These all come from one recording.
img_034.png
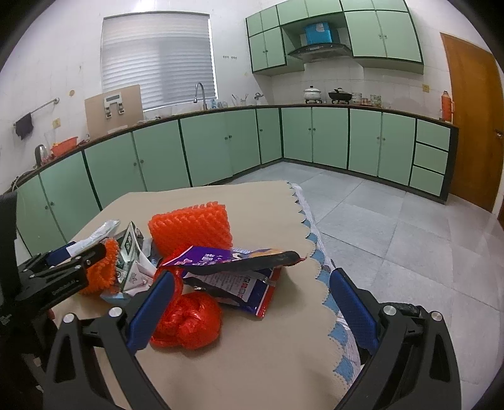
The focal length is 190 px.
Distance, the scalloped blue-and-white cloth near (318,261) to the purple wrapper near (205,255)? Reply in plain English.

Straight-line distance, the scalloped blue-and-white cloth near (318,261) to the purple wrapper near (205,255): 0.139 meters.

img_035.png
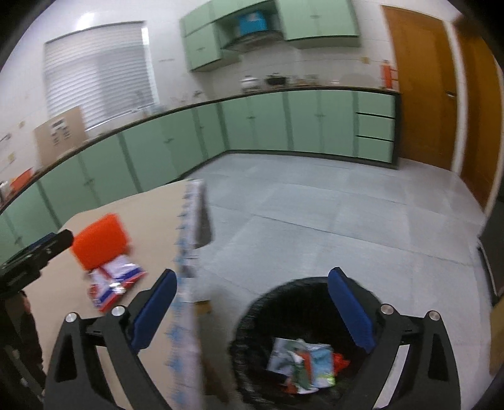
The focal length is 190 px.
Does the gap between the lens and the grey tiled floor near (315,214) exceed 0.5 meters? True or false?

true

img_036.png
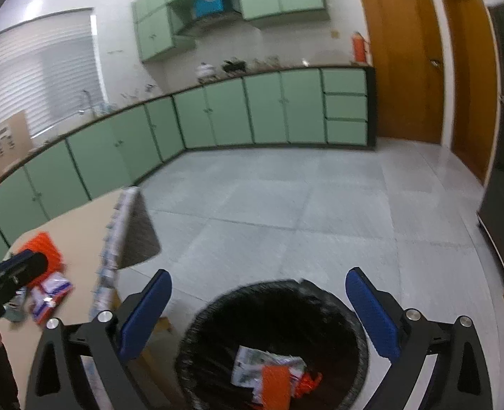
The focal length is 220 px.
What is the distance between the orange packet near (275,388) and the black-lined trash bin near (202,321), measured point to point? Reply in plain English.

Straight-line distance, the orange packet near (275,388) to the black-lined trash bin near (202,321): 0.237 meters.

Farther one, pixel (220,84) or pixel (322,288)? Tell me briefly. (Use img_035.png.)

For pixel (220,84) versus pixel (322,288), the deeper object is pixel (220,84).

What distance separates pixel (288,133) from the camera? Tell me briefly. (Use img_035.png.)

The range from the camera to pixel (288,133) is 2.000 meters.

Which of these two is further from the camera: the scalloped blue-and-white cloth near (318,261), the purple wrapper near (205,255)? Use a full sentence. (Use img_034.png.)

Between the scalloped blue-and-white cloth near (318,261) and the purple wrapper near (205,255), the greater distance from the camera belongs to the scalloped blue-and-white cloth.

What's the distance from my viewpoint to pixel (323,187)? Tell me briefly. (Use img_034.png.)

From the lens, pixel (323,187) is about 1.718 meters away.

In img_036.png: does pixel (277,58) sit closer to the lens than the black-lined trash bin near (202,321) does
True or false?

false

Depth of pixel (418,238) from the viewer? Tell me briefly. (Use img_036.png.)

Pixel (418,238) appears at a camera distance of 0.800 meters.

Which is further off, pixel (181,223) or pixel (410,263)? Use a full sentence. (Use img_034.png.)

Depth comparison of pixel (181,223) and pixel (410,263): the farther is pixel (410,263).

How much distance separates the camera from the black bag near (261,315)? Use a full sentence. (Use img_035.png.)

The black bag near (261,315) has a depth from the camera of 0.401 meters.

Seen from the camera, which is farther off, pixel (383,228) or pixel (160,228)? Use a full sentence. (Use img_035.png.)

Of pixel (383,228) and pixel (160,228), the one sitting further away is pixel (383,228).

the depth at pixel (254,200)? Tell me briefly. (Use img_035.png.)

From the lens, pixel (254,200) is about 1.401 meters away.

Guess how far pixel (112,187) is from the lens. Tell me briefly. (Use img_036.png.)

Pixel (112,187) has a depth from the camera of 1.702 meters.

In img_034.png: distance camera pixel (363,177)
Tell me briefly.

Looking through the camera, pixel (363,177) is about 1.833 meters away.

